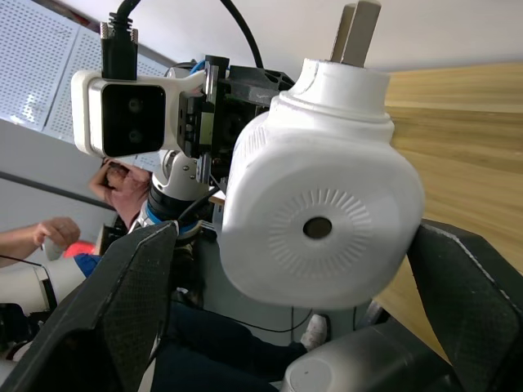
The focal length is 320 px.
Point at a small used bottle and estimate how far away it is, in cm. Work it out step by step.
Pixel: (322, 216)
Edges: (306, 306), (349, 65)
Size in pixels = sqrt((349 - 306)^2 + (306 - 65)^2) = 245 px
Actual size: about 7.2 cm
Distance from the camera = focal length * actual size / size in pixels = 320 * 7.2 / 245 = 9.4 cm
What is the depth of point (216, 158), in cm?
19.0
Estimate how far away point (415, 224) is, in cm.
8.9
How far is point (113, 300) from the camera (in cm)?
6.2
